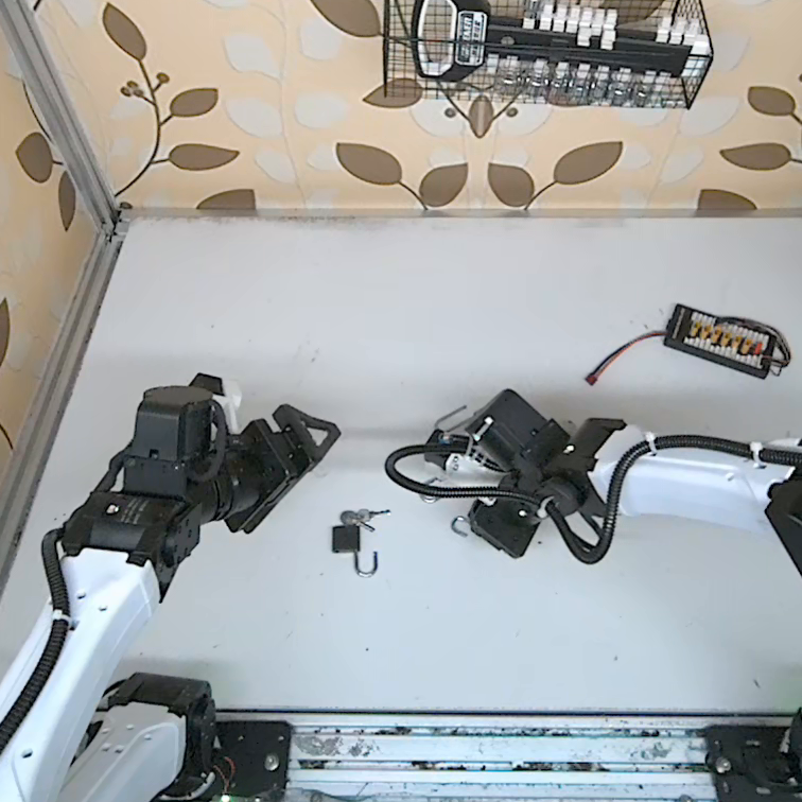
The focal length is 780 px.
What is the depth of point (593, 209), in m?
1.27
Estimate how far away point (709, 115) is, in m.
1.12
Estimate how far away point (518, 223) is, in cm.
123.4
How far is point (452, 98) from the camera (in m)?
1.12
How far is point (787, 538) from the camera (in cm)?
48.8
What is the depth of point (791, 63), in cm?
105.7
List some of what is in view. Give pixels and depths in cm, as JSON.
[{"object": "back wire basket", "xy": [562, 15], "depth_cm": 83.2}, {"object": "black socket holder rail", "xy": [456, 24], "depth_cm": 85.1}, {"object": "black padlock open shackle", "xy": [345, 538], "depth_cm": 89.9}]
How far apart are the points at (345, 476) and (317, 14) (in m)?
0.59
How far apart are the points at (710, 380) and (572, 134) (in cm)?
40.2
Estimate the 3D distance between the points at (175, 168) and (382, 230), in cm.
33.2
